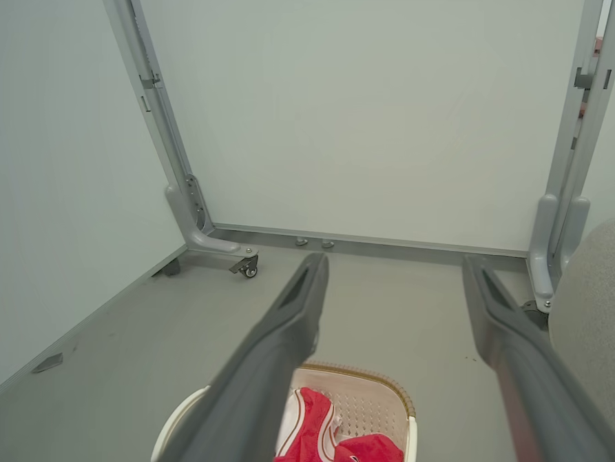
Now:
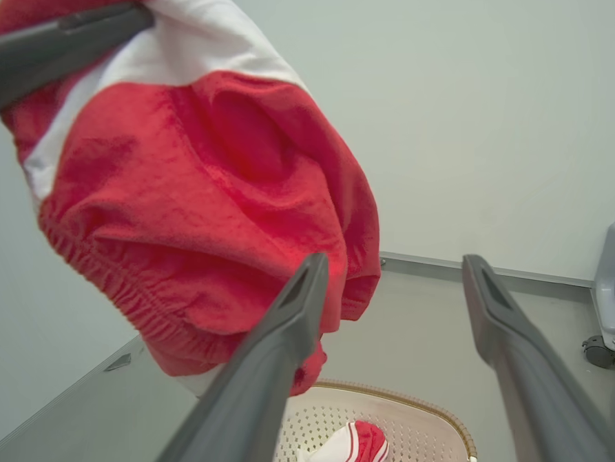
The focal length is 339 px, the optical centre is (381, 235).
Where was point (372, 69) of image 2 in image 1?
[309, 46]
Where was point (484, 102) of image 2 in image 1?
[421, 80]
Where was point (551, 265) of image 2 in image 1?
[489, 238]
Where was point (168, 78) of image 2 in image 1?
moved
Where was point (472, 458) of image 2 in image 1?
[411, 418]
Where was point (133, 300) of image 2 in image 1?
moved
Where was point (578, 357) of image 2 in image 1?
hidden
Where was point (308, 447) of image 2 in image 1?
hidden
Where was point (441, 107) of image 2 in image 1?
[379, 85]
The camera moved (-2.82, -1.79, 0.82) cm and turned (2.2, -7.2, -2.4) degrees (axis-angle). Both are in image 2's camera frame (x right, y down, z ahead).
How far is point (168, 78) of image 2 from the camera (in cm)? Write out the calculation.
Match in image 1: it moved, so can't triangulate
Depth ~ 13.3 cm
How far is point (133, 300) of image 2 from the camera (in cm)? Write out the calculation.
Match in image 1: it moved, so can't triangulate
Depth ~ 12.7 cm
